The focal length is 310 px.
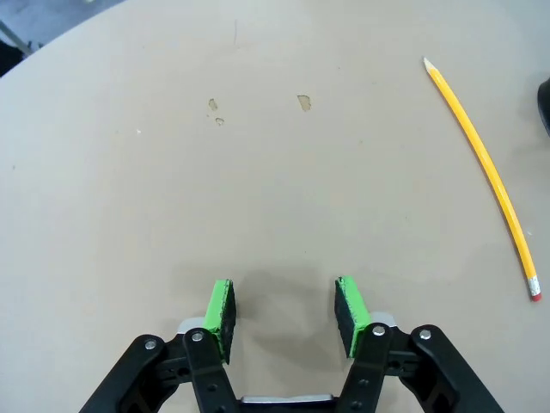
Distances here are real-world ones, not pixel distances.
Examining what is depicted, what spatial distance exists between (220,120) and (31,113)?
0.194 m

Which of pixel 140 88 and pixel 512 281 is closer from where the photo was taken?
pixel 512 281

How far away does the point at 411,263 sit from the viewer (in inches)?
6.25

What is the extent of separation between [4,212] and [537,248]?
405 mm

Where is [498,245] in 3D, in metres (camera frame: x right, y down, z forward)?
(0.137, 0.022, 0.154)

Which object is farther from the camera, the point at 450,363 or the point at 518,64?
the point at 518,64

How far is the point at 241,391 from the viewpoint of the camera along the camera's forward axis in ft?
0.497

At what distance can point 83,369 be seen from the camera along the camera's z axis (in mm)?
160

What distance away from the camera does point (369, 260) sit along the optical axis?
161 mm

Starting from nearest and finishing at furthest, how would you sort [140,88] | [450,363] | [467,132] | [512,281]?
[450,363] < [512,281] < [467,132] < [140,88]

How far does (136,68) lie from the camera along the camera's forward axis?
0.208m

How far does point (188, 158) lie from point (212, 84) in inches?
2.17

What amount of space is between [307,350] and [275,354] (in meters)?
0.017

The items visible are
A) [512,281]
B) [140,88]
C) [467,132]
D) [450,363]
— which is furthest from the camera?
[140,88]

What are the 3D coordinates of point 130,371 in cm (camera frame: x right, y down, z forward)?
(-4.5, 5.1, 8.2)

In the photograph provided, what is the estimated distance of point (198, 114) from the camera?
192 millimetres

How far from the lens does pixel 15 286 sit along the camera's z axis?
0.585 ft

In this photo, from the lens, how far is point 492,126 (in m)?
0.172

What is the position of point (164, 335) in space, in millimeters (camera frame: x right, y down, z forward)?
(-63, 72, 162)

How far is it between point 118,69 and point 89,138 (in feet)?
0.203

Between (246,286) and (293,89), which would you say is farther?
(293,89)

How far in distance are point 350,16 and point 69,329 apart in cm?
30.2

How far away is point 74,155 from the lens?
0.644ft
